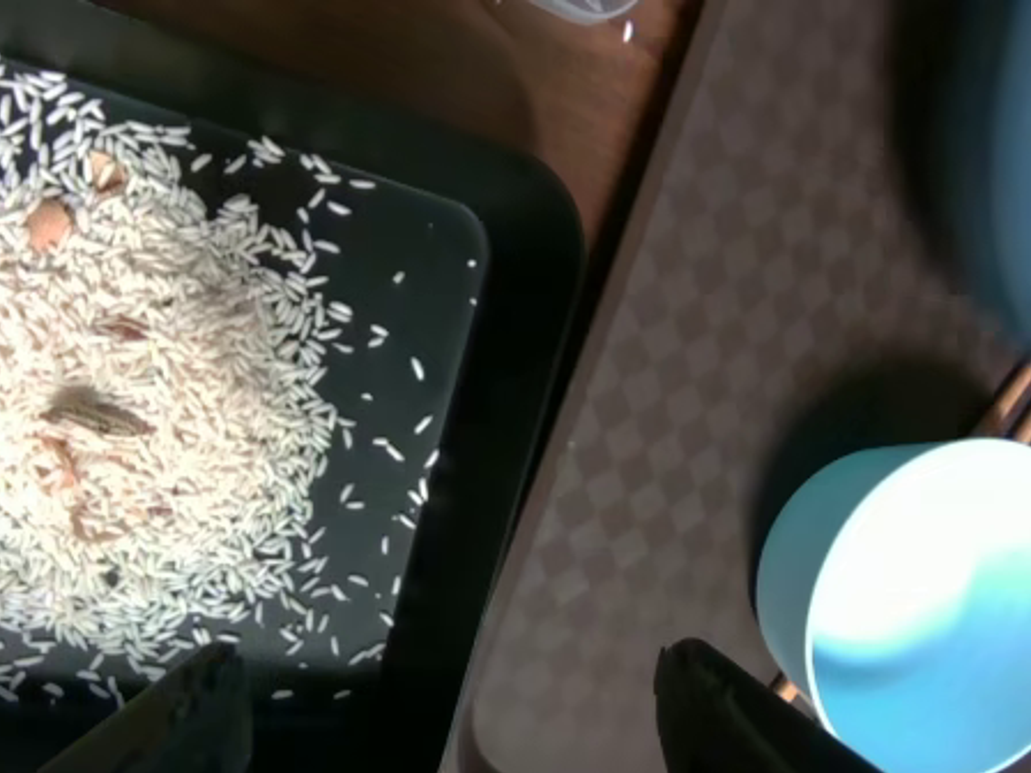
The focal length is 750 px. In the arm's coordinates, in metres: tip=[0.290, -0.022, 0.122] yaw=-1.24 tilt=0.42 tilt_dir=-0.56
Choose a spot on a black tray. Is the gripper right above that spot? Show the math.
Black tray: at (346, 758)
Going straight down, the gripper lands at: (295, 449)
Offset right in the picture ≈ 0.011 m
Offset up in the picture ≈ -0.096 m
Picture right, in the arm's axes = (cos(yaw), sin(yaw)) = (cos(-1.24), sin(-1.24)) = (0.325, -0.946)
Picture up, in the arm's axes = (-sin(yaw), cos(yaw)) = (0.946, 0.325)
Move = offset right · picture right + offset up · picture up = 0.011 · (0.325, -0.946) + (-0.096) · (0.946, 0.325) = (-0.087, -0.042) m
Goal = tip + move = (0.290, -0.022) + (-0.087, -0.042) = (0.203, -0.064) m
Length of the move = √((-0.087)² + (-0.042)²) = 0.097 m
Lined up (within 0.02 m)? 0.097 ≥ 0.02, so no
